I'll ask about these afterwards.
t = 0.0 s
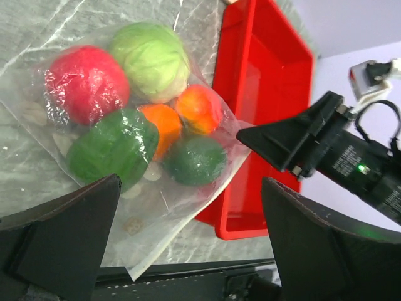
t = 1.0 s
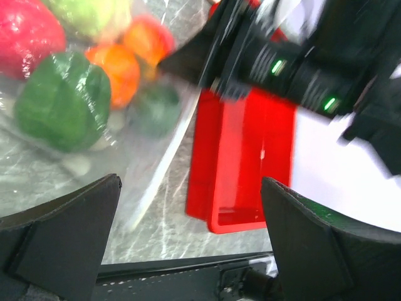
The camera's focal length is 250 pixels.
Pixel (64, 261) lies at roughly 9 cm from the camera.
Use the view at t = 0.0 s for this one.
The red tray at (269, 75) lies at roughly 60 cm from the camera.
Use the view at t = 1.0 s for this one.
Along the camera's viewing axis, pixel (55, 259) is 8 cm out.
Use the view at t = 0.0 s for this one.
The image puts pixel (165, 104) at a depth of 29 cm.
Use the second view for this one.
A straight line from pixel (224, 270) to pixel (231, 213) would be 12 cm long.
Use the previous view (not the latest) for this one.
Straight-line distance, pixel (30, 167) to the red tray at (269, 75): 53 cm.
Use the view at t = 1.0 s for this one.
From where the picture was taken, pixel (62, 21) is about 23 cm away.
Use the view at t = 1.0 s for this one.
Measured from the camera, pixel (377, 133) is 19 cm away.
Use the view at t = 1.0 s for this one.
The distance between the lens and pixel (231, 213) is 51 cm.
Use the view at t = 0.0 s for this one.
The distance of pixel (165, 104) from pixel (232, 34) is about 23 cm.
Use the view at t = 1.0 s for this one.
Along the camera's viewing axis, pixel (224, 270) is 51 cm out.
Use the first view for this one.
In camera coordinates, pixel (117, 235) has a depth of 31 cm.
